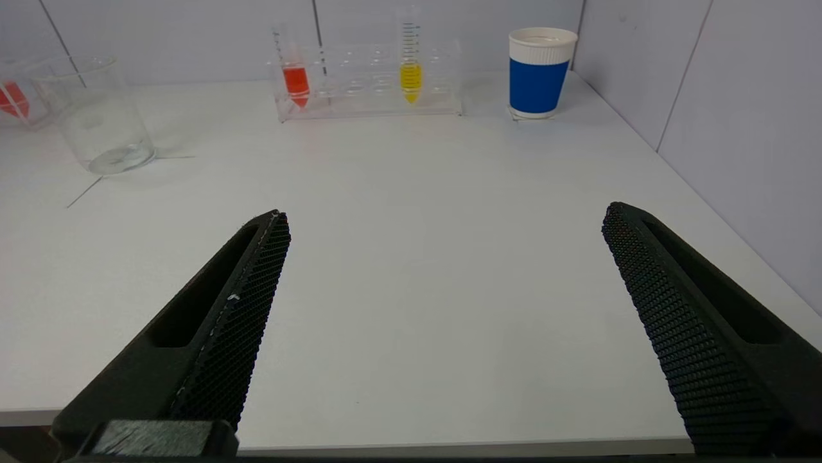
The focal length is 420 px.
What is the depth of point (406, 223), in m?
0.358
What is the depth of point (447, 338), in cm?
26.1
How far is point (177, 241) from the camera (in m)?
0.349
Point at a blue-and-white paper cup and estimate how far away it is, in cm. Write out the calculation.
Location: (541, 45)
Edge pixels: (543, 27), (543, 117)
Size in the image = 117 - 27 = 90 px
Physical size ≈ 10.6 cm
Distance = focal length × physical size / size in the image = 420 × 10.6 / 90 = 49.5 cm
